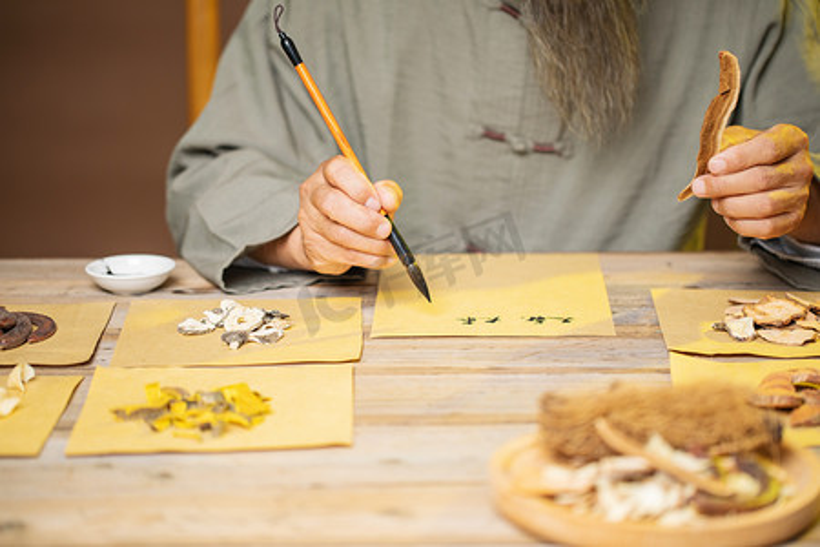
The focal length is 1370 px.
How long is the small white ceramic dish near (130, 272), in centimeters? About 7 centimeters
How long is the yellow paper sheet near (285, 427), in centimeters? About 19 centimeters
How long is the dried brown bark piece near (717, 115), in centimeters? About 12 centimeters
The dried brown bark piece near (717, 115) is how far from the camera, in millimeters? About 1082 millimeters
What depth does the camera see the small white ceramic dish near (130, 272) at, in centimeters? About 122 centimeters
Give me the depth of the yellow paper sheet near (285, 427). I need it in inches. About 37 inches
